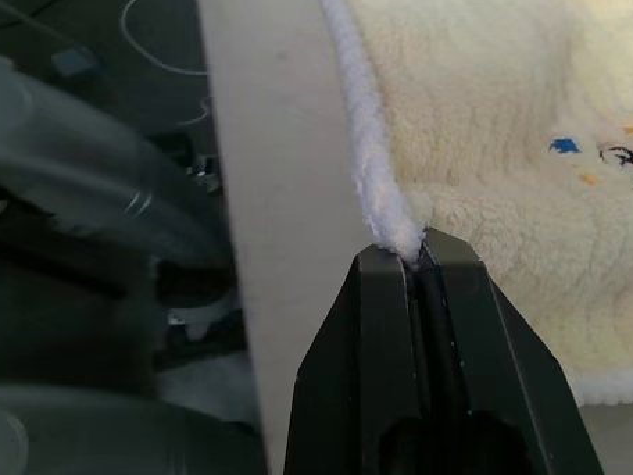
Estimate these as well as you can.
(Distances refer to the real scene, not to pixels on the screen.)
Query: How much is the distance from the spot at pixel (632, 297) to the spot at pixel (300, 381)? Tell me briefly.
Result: It comes to 9.7 cm.
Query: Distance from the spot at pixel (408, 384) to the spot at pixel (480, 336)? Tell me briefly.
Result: It's about 1.1 cm.
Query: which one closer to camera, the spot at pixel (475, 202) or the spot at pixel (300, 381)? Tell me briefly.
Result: It's the spot at pixel (300, 381).
